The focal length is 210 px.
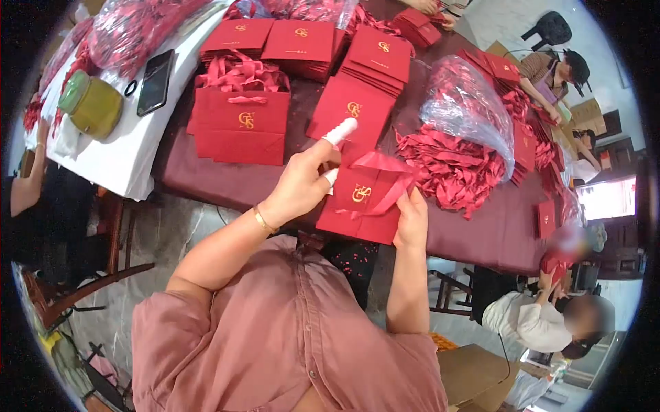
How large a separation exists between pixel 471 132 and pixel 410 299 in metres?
0.38

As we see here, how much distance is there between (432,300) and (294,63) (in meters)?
1.56

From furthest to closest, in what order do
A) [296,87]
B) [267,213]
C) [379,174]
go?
[296,87] > [379,174] > [267,213]

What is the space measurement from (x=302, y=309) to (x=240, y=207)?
23.4 centimetres

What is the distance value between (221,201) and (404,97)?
506mm

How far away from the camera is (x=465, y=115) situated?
1.213 ft

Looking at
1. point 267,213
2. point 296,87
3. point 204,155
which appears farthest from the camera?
point 296,87

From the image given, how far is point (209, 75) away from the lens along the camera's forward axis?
279mm

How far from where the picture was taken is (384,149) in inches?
16.84

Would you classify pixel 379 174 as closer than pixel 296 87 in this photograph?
Yes

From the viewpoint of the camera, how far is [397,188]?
31.7cm

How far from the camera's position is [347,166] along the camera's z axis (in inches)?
11.27

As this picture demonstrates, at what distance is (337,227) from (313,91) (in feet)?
0.90

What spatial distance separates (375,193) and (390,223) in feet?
0.18

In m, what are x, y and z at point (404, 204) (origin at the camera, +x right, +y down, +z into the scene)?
(0.114, -0.001, 0.307)

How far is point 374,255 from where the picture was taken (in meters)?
0.61

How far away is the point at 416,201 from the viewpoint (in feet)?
1.05

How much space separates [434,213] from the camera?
1.479 ft

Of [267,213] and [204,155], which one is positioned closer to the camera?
[267,213]

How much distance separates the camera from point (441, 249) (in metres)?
0.44

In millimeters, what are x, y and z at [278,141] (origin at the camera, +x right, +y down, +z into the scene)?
(-88, -109, 342)

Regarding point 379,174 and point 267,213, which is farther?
point 379,174

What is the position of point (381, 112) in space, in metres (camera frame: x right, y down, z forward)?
(0.107, -0.192, 0.395)
